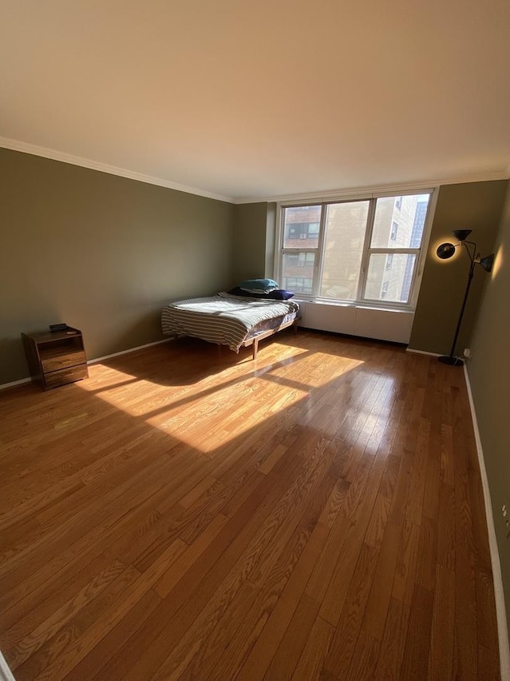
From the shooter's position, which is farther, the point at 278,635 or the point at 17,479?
the point at 17,479

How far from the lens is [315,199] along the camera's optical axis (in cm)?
461

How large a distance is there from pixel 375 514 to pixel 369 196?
4267 mm

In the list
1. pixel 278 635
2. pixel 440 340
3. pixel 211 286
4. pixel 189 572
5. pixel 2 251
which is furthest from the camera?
pixel 211 286

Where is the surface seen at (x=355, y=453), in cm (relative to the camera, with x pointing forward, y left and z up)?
(197, -71, -80)

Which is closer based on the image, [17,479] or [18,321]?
[17,479]

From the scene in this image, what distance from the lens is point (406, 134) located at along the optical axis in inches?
90.5

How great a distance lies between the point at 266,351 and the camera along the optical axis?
4087 millimetres

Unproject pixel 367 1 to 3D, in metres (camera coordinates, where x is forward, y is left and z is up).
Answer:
(1.10, -0.45, 1.34)

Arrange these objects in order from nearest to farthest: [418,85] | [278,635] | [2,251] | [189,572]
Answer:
[278,635]
[189,572]
[418,85]
[2,251]

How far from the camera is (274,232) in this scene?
17.2 ft

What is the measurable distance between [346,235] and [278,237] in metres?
1.25

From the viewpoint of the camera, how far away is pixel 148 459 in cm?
187

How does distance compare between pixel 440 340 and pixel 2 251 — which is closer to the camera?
pixel 2 251

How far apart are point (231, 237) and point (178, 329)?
2.46 meters

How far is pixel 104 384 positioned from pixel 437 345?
426 centimetres

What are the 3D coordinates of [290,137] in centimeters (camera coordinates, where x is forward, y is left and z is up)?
(243, -31, 177)

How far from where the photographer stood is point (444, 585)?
3.91 ft

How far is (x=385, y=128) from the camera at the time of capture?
7.21 feet

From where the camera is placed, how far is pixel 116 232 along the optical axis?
347 cm

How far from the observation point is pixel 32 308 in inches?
113

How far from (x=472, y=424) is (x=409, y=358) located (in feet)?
5.20

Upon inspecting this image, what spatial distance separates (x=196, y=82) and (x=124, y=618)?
267 cm
